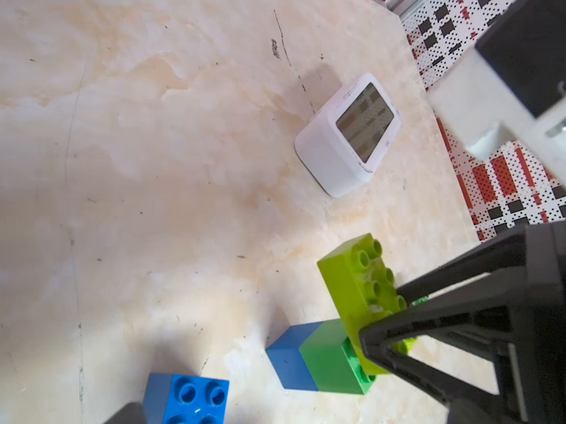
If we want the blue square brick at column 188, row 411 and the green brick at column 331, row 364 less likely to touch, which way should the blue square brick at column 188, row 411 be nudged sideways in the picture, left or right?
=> Left
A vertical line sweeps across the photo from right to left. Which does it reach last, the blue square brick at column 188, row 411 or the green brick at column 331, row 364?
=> The blue square brick
